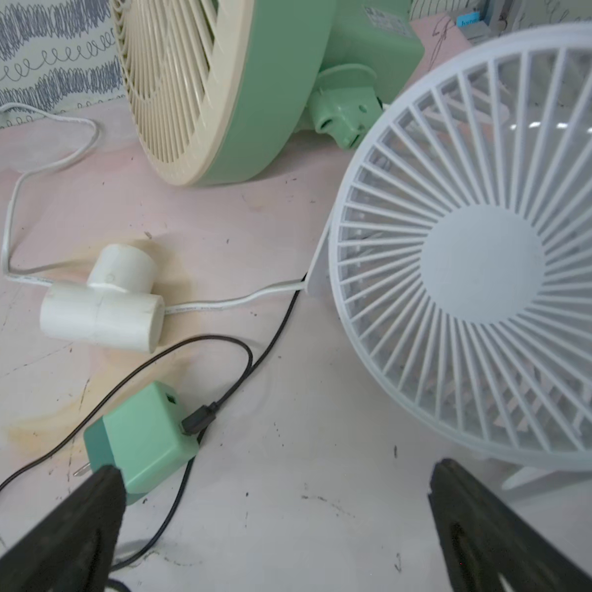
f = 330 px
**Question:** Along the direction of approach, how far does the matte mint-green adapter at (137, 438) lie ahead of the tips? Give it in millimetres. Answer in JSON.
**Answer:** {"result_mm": 54}

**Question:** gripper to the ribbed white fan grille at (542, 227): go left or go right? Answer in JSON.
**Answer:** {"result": "right"}

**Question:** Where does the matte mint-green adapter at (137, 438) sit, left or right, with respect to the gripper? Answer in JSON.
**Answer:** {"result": "left"}

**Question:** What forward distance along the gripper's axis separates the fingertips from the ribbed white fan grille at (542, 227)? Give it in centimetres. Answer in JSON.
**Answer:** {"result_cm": 3.8}

